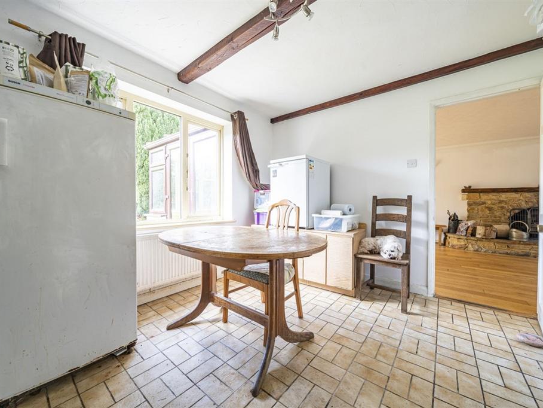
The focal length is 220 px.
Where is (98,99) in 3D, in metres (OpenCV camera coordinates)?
(-1.15, -0.70, 1.50)

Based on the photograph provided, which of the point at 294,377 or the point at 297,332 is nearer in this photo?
the point at 294,377

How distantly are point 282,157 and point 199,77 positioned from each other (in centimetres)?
171

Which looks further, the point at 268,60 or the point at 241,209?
the point at 241,209

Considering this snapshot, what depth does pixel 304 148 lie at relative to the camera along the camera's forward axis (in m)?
3.47

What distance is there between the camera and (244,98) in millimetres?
3166

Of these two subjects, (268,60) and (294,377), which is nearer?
(294,377)

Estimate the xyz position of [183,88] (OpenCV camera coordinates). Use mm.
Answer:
(-1035, -1370, 2630)

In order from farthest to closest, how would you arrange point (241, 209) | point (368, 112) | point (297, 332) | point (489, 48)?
point (241, 209) > point (368, 112) > point (489, 48) > point (297, 332)

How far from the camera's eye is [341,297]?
244cm

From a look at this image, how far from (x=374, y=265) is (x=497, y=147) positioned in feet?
18.5

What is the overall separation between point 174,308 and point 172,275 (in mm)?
378

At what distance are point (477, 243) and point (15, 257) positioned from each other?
22.6 feet

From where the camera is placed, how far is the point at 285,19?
1522 millimetres

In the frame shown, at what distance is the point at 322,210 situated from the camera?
276 centimetres

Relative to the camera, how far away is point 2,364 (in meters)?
1.12

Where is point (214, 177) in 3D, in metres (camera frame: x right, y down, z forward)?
(-0.84, -0.39, 3.30)

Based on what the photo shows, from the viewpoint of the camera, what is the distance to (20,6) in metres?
1.62

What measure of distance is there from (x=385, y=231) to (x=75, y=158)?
289 cm

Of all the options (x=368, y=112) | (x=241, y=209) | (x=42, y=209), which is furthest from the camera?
(x=241, y=209)

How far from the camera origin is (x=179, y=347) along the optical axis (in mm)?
1618

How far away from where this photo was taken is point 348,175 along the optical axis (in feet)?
10.0

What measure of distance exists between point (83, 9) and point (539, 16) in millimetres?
3002
